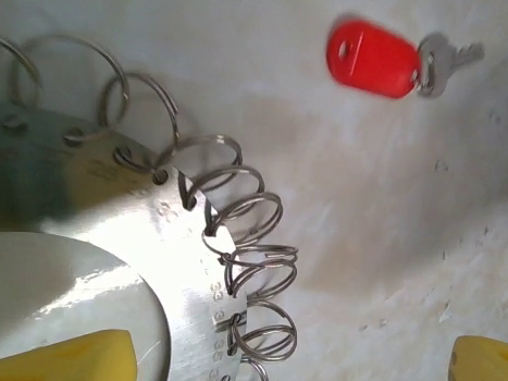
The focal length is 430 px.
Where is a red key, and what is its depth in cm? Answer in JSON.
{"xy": [370, 59], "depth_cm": 15.0}
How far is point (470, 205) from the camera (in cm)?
23.8
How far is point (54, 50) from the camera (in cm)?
9.1
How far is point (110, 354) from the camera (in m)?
0.08
